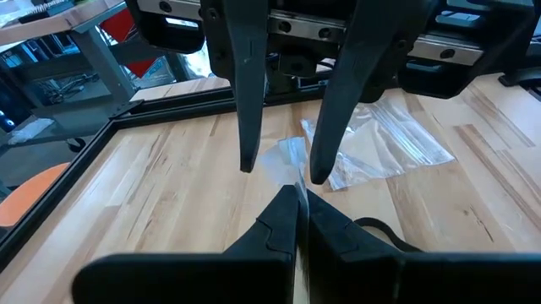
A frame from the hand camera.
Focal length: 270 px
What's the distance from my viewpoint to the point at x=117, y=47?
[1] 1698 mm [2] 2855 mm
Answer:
1
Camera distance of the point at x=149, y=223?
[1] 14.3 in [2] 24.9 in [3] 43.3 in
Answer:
1
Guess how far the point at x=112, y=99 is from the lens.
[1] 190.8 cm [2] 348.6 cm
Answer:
1
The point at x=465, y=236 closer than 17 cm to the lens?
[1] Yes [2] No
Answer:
2
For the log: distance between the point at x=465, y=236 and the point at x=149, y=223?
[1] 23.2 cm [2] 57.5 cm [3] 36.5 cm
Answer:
3
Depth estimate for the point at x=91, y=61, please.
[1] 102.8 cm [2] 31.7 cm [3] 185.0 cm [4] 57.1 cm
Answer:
1
